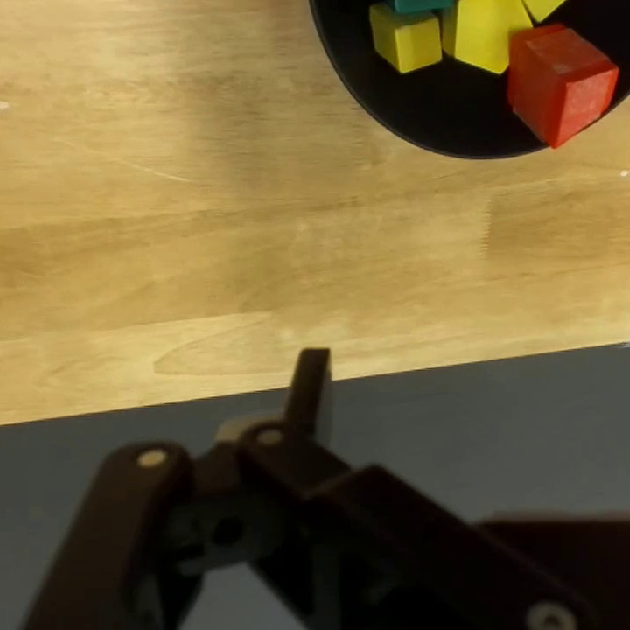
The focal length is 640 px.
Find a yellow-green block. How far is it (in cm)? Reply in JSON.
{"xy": [406, 31], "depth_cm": 29.4}
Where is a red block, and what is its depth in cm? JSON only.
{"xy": [562, 73], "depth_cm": 27.5}
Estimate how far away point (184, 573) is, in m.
0.110
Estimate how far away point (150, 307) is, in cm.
40.0
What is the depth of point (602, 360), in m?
0.827
